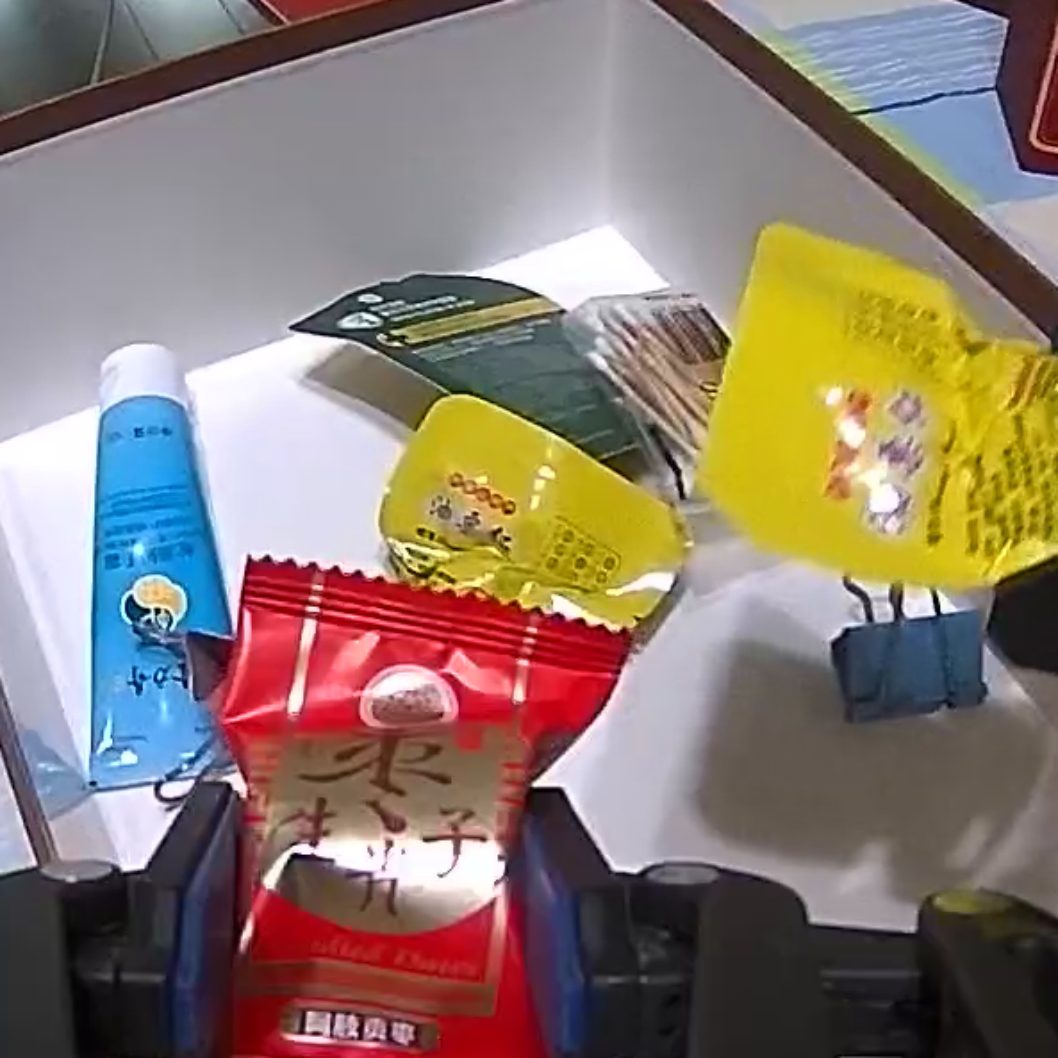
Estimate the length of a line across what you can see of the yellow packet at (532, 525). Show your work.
True size ≈ 8.1 cm
Edges: (397, 471), (673, 582)
Apparent size = sqrt((673 - 397)^2 + (582 - 471)^2) = 297 px
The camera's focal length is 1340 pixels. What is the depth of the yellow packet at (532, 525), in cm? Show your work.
Depth = focal length * true size / apparent size = 1340 * 8.1 / 297 = 36.5 cm
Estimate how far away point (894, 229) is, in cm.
32.1
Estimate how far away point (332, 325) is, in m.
0.404
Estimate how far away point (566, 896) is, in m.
0.119
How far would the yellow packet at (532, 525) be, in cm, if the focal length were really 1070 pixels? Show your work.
Depth = focal length * true size / apparent size = 1070 * 8.1 / 297 = 29.2 cm
